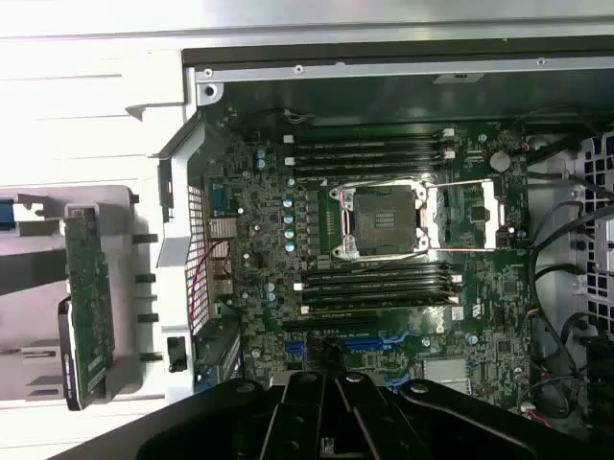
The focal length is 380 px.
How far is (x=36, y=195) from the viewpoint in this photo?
1.174 ft

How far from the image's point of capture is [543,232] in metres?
0.37

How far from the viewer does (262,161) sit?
0.35 metres

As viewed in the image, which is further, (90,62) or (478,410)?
(90,62)

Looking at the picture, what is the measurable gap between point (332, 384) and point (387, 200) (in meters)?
0.27

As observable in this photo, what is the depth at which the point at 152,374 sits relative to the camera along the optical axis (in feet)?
1.25

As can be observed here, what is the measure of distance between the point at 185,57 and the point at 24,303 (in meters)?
0.32

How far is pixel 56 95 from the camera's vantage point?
0.37 meters

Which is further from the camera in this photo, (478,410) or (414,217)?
(414,217)

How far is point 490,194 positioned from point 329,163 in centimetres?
14.3

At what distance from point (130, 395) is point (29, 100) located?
1.021 ft

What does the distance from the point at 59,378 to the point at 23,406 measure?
0.195 feet

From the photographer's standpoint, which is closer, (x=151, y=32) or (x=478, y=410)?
(x=478, y=410)

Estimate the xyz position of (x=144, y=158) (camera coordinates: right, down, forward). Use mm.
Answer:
(-161, -75, 373)

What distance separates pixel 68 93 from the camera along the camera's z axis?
1.205ft

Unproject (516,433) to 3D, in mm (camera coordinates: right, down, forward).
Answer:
(45, 43, 80)

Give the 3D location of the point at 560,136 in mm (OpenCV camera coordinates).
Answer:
(258, -100, 379)

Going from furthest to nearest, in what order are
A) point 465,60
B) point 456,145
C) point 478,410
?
point 456,145 → point 465,60 → point 478,410

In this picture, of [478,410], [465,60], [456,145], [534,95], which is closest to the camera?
[478,410]

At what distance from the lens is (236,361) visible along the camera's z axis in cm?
33.2

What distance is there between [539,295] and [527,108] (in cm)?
18.7

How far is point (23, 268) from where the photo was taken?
0.997 ft

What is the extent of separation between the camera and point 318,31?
0.37 meters
